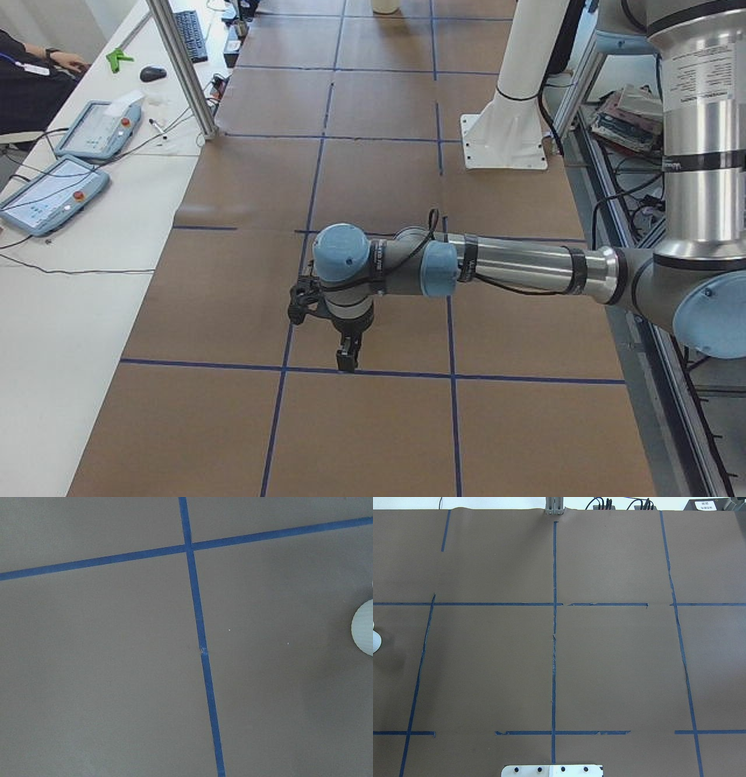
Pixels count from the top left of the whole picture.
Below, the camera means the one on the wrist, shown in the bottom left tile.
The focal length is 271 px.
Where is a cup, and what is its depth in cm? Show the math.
Location: (363, 627)
Edges: (361, 605), (361, 650)
Span in the image = 650 - 605 = 45 px
Physical span ≈ 5.9 cm
Distance from the camera = focal length · physical span / span in the image = 271 · 5.9 / 45 = 35.5 cm
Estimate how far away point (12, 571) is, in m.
0.356
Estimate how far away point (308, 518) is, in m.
0.348
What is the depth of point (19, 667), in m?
0.364
